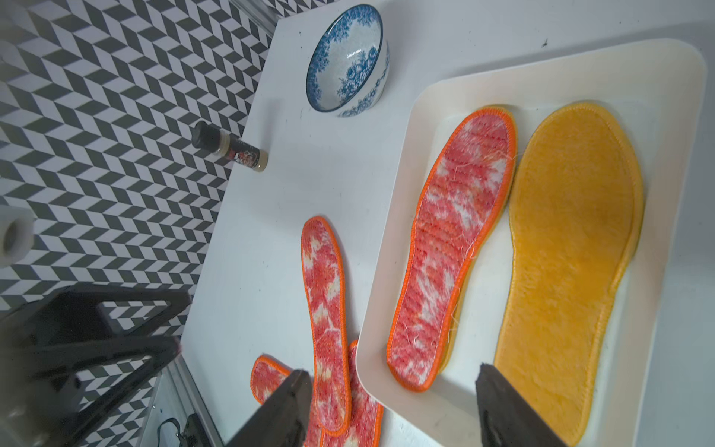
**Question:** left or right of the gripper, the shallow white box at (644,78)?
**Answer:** right

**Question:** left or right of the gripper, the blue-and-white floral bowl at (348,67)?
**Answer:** left

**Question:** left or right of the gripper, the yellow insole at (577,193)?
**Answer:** right

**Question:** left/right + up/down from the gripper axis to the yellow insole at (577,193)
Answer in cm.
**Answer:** 14.5 centimetres right, then 3.2 centimetres up

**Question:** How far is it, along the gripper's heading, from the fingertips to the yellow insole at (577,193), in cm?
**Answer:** 11.2 centimetres

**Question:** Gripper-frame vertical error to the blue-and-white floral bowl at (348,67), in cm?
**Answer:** 12.5 centimetres up

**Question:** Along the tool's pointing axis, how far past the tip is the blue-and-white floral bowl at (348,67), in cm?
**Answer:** 33.4 centimetres

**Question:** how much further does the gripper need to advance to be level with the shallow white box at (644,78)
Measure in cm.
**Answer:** 13.0 centimetres

